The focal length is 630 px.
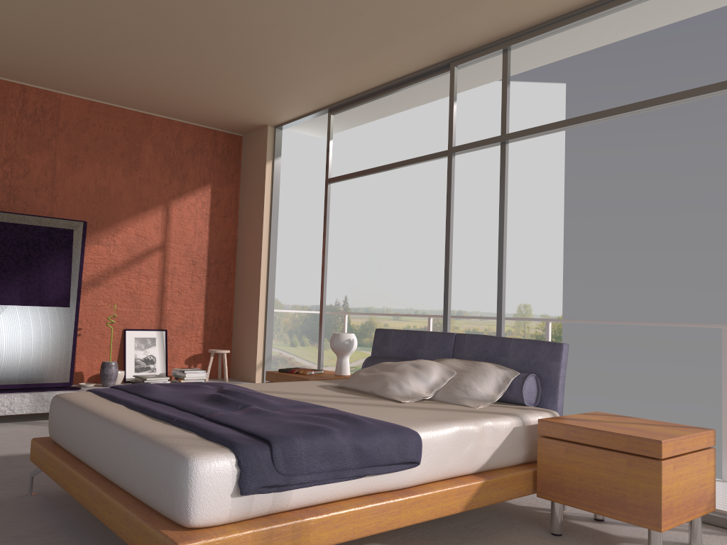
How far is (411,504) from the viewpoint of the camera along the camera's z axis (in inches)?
104

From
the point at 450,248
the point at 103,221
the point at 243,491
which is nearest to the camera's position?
the point at 243,491

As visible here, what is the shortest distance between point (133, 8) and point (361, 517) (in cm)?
381

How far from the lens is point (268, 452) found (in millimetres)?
2279

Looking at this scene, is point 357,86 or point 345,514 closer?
point 345,514

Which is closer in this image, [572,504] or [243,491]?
[243,491]

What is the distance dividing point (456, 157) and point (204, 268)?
727 inches

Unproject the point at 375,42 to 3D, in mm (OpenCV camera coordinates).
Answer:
(96, -1774, 4862)

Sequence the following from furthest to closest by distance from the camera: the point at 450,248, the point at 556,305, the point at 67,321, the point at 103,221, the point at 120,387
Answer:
the point at 556,305 > the point at 103,221 > the point at 67,321 > the point at 450,248 > the point at 120,387

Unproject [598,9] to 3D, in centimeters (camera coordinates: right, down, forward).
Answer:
(153, -172, 412)

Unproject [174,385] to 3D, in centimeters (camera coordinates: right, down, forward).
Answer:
(-113, 67, 375)

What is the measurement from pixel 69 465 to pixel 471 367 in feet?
7.32

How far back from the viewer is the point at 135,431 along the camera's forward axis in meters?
2.52

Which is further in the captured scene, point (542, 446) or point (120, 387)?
point (120, 387)

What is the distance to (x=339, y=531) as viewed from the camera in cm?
240

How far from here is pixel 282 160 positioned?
79.5 feet

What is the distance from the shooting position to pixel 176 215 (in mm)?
6980

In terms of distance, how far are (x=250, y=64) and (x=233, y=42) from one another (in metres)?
0.45

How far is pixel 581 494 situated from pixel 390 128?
22.4 m

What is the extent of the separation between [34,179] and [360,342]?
60.1 ft

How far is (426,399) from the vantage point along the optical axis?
373cm

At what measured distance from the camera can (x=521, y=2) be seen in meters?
4.16

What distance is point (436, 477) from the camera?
285cm
